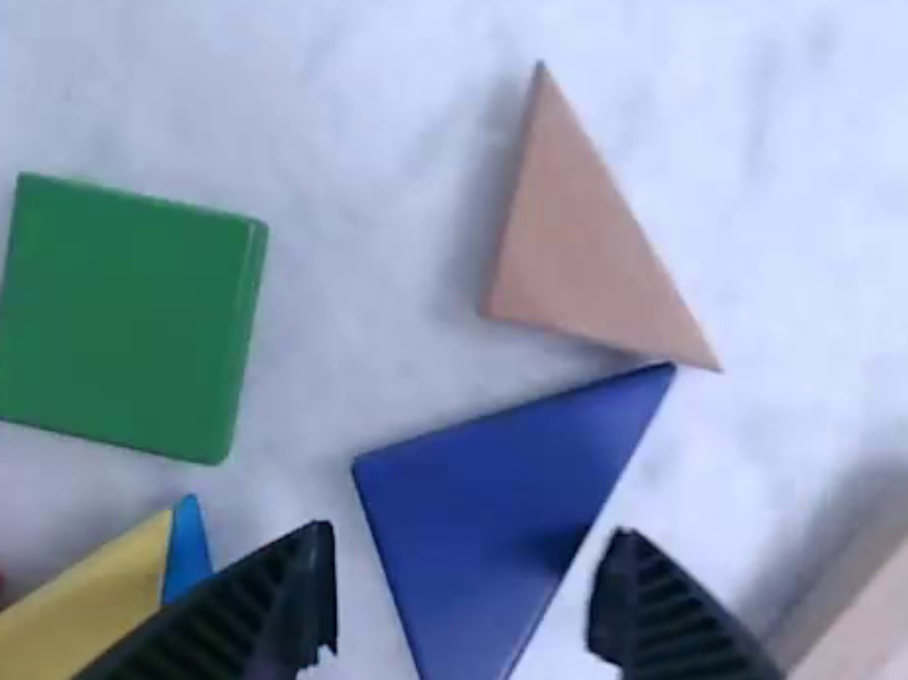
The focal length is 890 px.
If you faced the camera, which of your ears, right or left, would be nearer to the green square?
Right
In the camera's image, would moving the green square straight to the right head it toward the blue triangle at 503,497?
Yes
